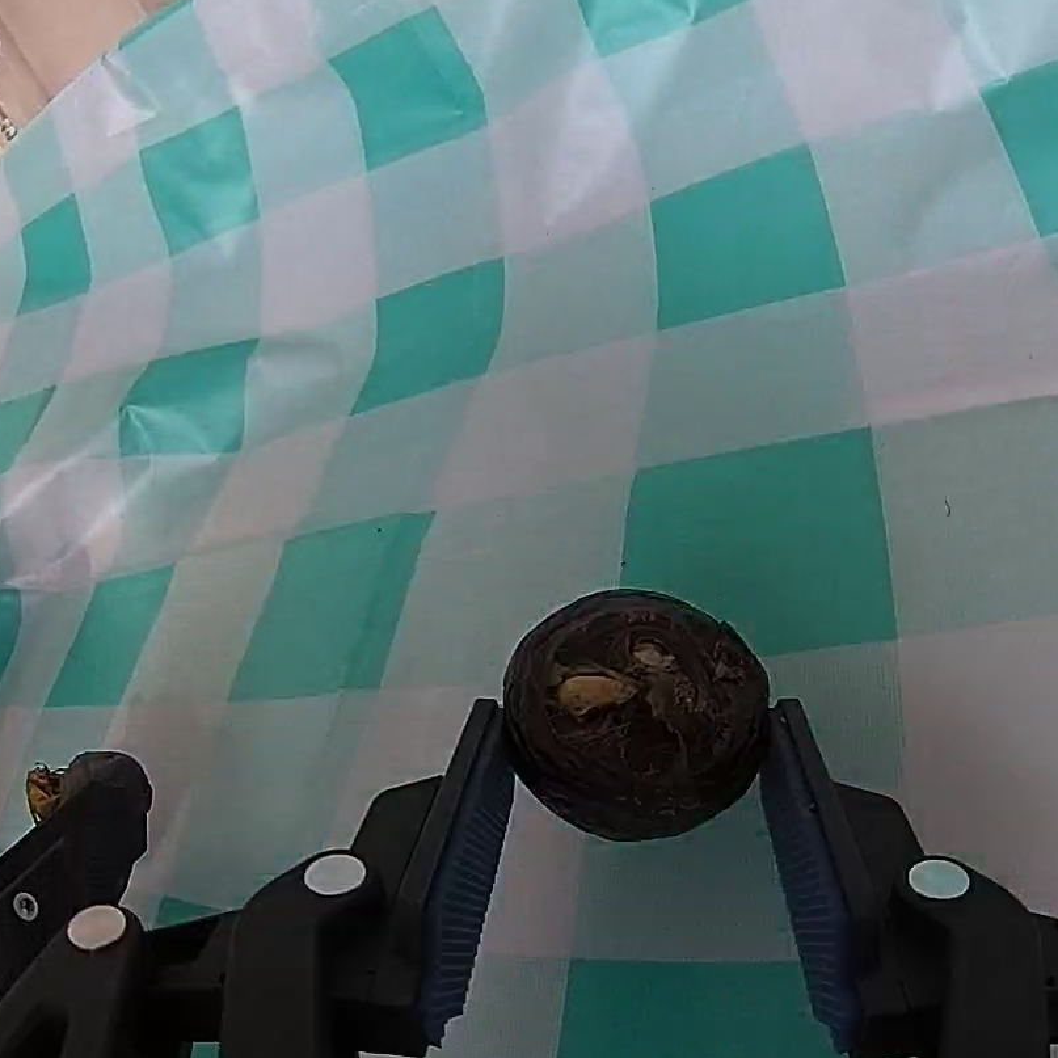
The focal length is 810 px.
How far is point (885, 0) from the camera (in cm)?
20.4
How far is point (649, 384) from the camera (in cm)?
21.4
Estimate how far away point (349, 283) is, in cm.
29.7
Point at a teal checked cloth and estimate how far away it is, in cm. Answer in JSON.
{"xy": [1049, 215], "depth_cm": 18.7}
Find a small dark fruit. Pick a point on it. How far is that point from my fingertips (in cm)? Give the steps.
Where the fingertips would meet: pixel (643, 749), depth: about 12.9 cm
Small dark fruit: pixel (633, 700), depth: about 11.0 cm
Forward = object depth - fingertip depth = 11.0 - 12.9 = -1.9 cm
Right of the fingertips: about -0.1 cm
Down from the fingertips: about -1.2 cm
Total distance = sqrt(forward^2 + right^2 + down^2) = sqrt((-1.9)^2 + (-0.1)^2 + (-1.2)^2) = 2.2 cm
